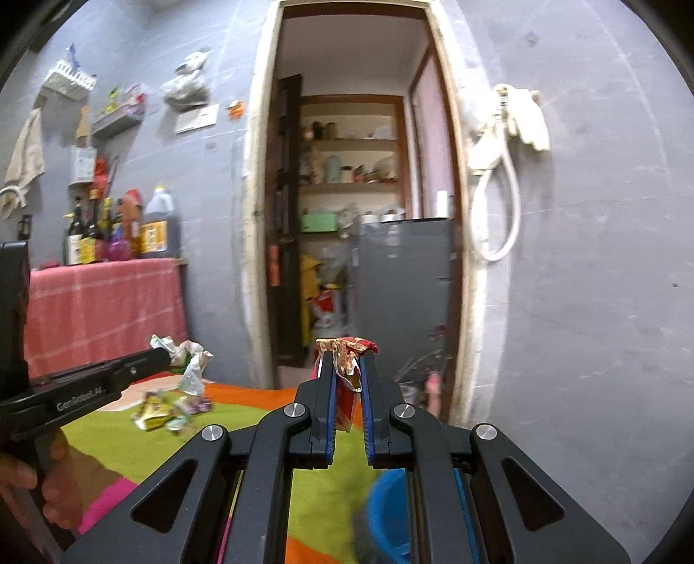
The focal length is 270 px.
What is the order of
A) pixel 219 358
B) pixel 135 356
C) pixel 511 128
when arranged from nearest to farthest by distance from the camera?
pixel 135 356 < pixel 511 128 < pixel 219 358

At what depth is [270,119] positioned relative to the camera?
0.797 metres

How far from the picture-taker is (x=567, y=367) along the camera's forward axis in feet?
1.522

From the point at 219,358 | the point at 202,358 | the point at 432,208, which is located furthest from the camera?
the point at 432,208

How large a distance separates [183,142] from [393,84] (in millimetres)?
1882

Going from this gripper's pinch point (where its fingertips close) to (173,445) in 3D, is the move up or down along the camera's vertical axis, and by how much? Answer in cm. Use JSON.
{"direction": "down", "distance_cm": 16.9}

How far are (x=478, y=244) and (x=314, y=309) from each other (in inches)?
46.22

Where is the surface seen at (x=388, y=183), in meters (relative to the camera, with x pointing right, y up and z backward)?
(0.346, 0.835, -1.966)

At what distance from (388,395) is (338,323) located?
165.5 cm

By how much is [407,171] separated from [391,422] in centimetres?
208.9

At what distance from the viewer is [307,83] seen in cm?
172.7

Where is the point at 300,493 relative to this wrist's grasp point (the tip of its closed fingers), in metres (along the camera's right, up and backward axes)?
(-0.043, -0.159, -0.068)

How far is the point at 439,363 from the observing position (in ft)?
3.557

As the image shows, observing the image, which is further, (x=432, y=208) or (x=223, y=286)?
(x=432, y=208)

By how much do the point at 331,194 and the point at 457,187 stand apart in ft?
4.432

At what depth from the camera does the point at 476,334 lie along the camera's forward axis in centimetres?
80.1

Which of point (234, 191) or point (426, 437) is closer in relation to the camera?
point (426, 437)

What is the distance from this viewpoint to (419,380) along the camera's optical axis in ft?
3.699

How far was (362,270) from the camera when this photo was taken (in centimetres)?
113.9

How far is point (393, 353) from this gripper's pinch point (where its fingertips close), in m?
1.108

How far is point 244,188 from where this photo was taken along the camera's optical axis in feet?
2.423

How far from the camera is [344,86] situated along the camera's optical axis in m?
1.749

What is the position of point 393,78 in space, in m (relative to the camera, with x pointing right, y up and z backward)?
(0.416, 1.805, -1.724)

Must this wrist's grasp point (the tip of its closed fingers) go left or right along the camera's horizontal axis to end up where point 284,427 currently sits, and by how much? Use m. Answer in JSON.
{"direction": "left", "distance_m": 0.019}

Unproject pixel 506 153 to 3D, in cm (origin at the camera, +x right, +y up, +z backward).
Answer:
(44.9, 37.8, -56.9)

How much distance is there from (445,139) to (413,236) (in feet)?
2.143

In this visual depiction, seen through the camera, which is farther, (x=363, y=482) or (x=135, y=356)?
(x=363, y=482)
